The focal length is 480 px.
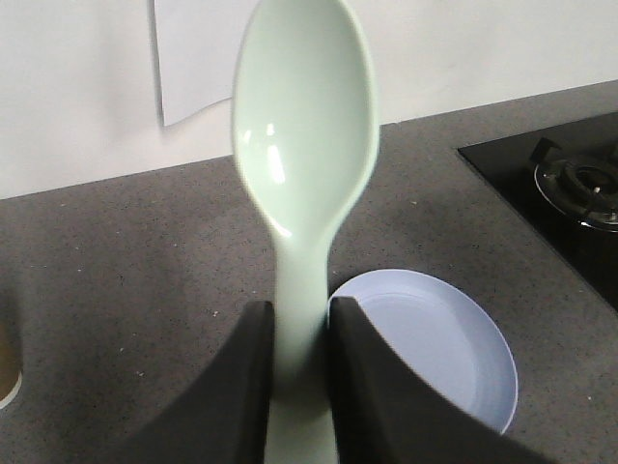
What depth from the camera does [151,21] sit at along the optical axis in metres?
0.565

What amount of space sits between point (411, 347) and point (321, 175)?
0.474m

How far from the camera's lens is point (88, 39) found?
21.65 inches

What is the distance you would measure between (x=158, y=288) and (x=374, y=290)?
0.261m

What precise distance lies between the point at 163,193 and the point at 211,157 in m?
0.105

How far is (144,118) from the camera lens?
2.140 feet

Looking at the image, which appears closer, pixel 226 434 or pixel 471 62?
pixel 226 434

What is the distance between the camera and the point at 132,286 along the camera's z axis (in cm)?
57.6

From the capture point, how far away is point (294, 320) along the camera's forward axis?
11.4 cm

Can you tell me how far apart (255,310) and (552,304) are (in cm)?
63.0

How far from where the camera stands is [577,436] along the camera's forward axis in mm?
511

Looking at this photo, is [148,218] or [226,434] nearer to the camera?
[226,434]

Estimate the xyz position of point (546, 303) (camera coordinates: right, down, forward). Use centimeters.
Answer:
(32.3, 12.4, 62.8)

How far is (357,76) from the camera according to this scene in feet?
0.427

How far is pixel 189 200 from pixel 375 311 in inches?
11.82

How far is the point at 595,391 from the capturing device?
548 millimetres

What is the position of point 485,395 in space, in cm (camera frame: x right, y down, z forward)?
(20.2, 20.2, 51.8)

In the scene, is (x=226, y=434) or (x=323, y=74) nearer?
(x=226, y=434)

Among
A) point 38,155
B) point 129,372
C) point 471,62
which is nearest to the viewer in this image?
point 129,372

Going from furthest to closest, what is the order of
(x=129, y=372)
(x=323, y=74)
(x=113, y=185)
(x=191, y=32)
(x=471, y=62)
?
1. (x=471, y=62)
2. (x=113, y=185)
3. (x=191, y=32)
4. (x=129, y=372)
5. (x=323, y=74)

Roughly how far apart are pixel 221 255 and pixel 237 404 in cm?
55.8

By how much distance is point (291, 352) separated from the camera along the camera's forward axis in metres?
0.111

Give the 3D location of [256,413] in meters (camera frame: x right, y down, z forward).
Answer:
(-0.006, 0.032, 0.074)
